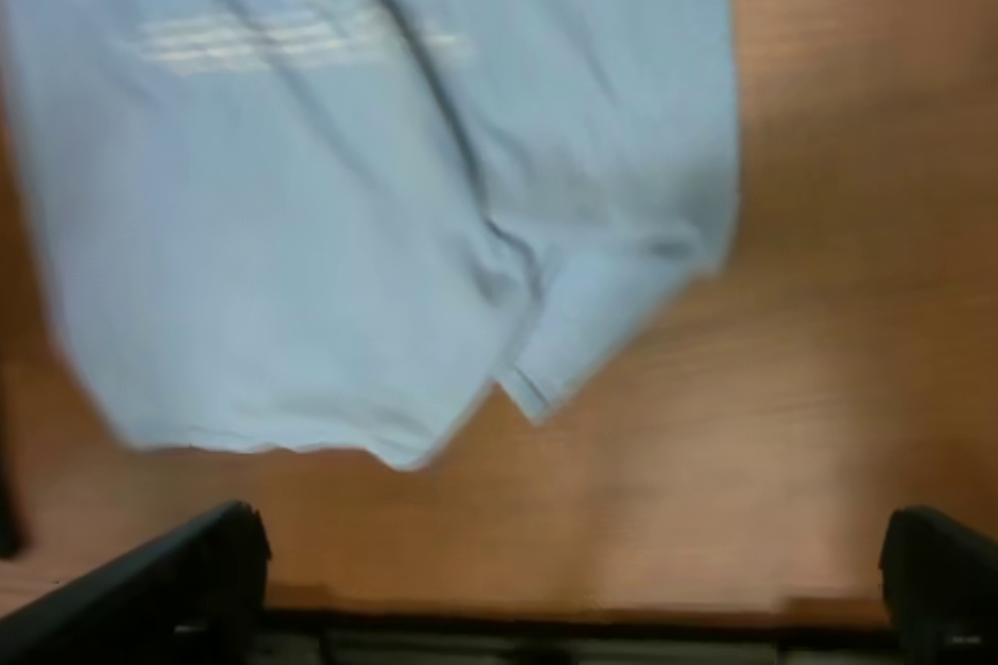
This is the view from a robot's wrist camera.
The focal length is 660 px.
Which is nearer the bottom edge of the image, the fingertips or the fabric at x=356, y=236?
The fingertips.

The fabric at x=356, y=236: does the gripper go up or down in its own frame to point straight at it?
Down.

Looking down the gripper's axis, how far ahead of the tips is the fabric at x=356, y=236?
276 mm.

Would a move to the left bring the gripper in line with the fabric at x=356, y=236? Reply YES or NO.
YES.

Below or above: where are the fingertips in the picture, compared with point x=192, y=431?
Below.

